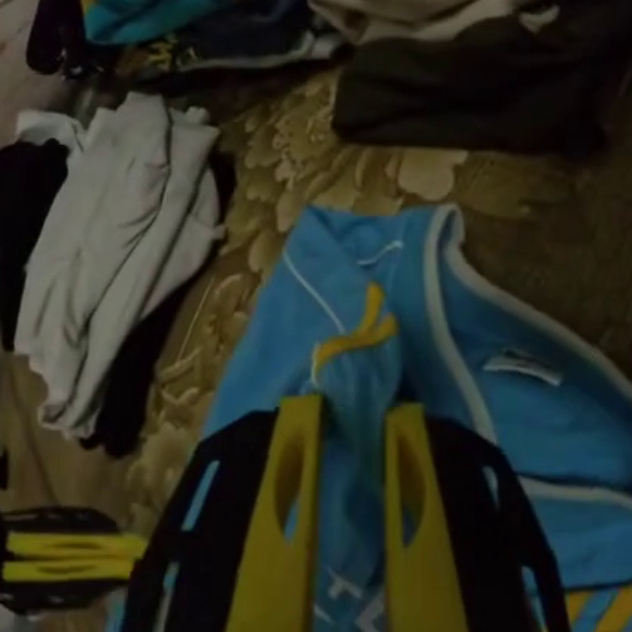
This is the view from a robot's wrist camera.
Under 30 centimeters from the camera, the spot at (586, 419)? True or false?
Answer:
True
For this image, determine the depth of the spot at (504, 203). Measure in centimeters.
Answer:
28.4 centimeters
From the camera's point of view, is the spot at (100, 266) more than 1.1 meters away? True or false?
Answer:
False
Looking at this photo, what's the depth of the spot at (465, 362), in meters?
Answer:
0.250 meters
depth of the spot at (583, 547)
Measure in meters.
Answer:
0.180 meters
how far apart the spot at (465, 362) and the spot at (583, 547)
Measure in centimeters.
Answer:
13.3 centimeters
